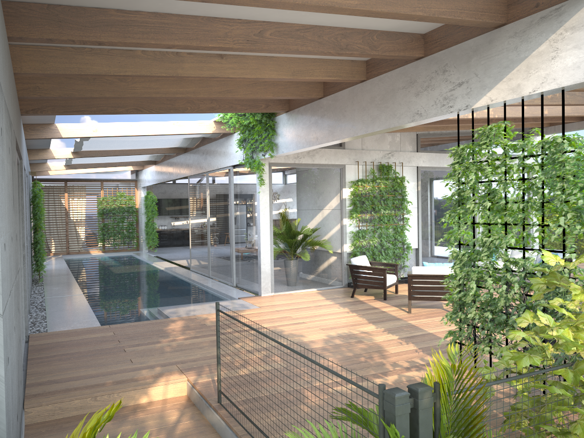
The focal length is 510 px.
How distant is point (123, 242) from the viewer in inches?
851

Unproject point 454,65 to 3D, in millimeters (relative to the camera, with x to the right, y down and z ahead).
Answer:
(1693, -1598, 5258)

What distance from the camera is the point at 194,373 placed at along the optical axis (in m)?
5.37

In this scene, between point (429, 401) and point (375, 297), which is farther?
point (375, 297)

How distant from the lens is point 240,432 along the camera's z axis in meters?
3.96

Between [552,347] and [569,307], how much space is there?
488 millimetres

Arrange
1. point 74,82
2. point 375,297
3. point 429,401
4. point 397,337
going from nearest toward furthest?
point 429,401 → point 74,82 → point 397,337 → point 375,297

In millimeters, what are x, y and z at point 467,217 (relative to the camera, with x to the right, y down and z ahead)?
(1844, -15, 5301)

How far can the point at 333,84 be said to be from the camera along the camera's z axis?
744 cm

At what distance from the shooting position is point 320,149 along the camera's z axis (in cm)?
1059

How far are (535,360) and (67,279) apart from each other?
41.8 feet

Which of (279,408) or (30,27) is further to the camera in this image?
(279,408)

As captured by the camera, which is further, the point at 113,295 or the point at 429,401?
the point at 113,295

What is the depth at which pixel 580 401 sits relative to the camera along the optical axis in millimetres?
2972

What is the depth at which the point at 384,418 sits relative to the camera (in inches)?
90.8

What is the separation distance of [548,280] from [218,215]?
32.7ft

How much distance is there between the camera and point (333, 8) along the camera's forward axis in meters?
3.89

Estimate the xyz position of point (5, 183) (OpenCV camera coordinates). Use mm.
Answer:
(-1692, -210, 2986)

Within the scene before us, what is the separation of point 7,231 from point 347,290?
8172mm

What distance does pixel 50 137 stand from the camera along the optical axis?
9.46 m

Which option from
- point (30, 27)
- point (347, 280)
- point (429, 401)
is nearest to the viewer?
point (429, 401)

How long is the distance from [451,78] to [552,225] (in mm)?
1911

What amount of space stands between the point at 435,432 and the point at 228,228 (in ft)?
31.3
